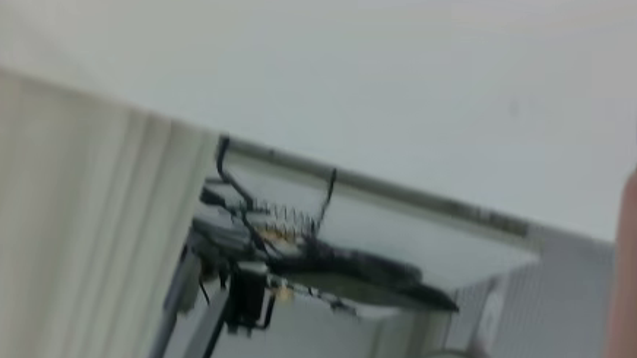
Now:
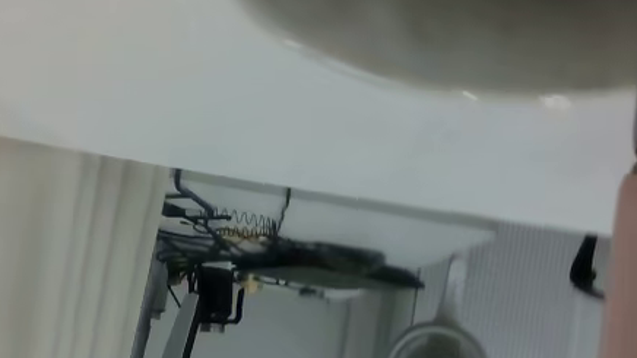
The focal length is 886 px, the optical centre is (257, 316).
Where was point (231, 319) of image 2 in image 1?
[259, 324]
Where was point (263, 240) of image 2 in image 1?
[300, 242]
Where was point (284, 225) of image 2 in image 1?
[323, 227]
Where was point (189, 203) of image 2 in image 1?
[229, 192]
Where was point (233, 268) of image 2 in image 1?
[266, 270]
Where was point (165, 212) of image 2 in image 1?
[204, 198]
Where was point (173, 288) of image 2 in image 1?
[204, 285]
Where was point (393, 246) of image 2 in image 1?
[432, 262]
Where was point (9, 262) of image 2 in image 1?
[40, 214]
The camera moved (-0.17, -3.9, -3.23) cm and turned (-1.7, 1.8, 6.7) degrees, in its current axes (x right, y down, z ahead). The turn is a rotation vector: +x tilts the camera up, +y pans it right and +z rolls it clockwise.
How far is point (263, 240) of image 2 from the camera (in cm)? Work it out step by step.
Same point in image 1: (300, 242)
Lens distortion: small
Without the rotation = (300, 242) rotated by (1.7, -1.8, -6.7) degrees = (262, 213)
Parallax in y = 213 - 240 = -27 px
Pixels from centre = 213 - 316 = -103 px
Depth = (focal length · move down - pixels from centre · move ahead) / parallax = (886 · (-3.9) - (-103) · (-3.23)) / (-27) = (-3455.4 - 332.69) / (-27) = -3788.09 / (-27) = 140.3 cm
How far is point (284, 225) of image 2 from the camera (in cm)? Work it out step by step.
Same point in image 1: (323, 227)
Lens distortion: small
Without the rotation = (323, 227) rotated by (1.7, -1.8, -6.7) degrees = (283, 195)
Parallax in y = 195 - 225 = -30 px
Pixels from centre = 195 - 316 = -121 px
Depth = (focal length · move down - pixels from centre · move ahead) / parallax = (886 · (-3.9) - (-121) · (-3.23)) / (-30) = (-3455.4 - 390.83) / (-30) = -3846.23 / (-30) = 128.2 cm
